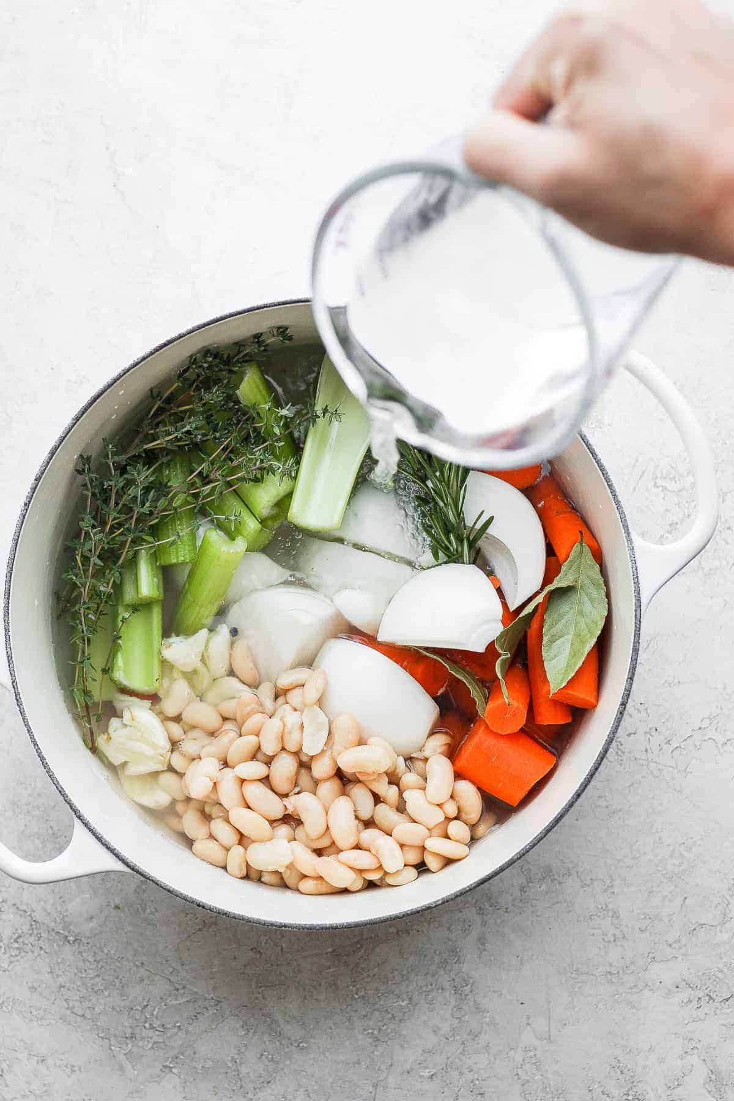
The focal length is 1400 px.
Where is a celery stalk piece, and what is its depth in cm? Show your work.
Pixel: (330, 457)
Edge pixels: (315, 530), (330, 360)
Apparent size = sqrt((330 - 315)^2 + (530 - 360)^2) = 171 px
Physical size: about 7.5 cm
Distance from the camera = focal length * physical size / apparent size = 1400 * 7.5 / 171 = 61.4 cm
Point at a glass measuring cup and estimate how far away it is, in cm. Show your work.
Pixel: (471, 312)
Edge pixels: (319, 232), (607, 378)
Apparent size = sqrt((607 - 319)^2 + (378 - 232)^2) = 323 px
Physical size: about 10.1 cm
Distance from the camera = focal length * physical size / apparent size = 1400 * 10.1 / 323 = 43.8 cm
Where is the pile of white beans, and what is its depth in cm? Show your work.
Pixel: (309, 788)
Edge pixels: (158, 712), (468, 845)
Apparent size = sqrt((468 - 158)^2 + (845 - 712)^2) = 337 px
Physical size: about 14.3 cm
Distance from the camera = focal length * physical size / apparent size = 1400 * 14.3 / 337 = 59.4 cm
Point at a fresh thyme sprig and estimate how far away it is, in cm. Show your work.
Pixel: (152, 499)
Edge pixels: (73, 697), (281, 327)
Apparent size = sqrt((281 - 73)^2 + (697 - 327)^2) = 424 px
Physical size: about 18.1 cm
Distance from the camera = focal length * physical size / apparent size = 1400 * 18.1 / 424 = 59.8 cm
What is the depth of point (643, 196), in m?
0.38
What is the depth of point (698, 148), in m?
0.38
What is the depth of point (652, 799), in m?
0.62
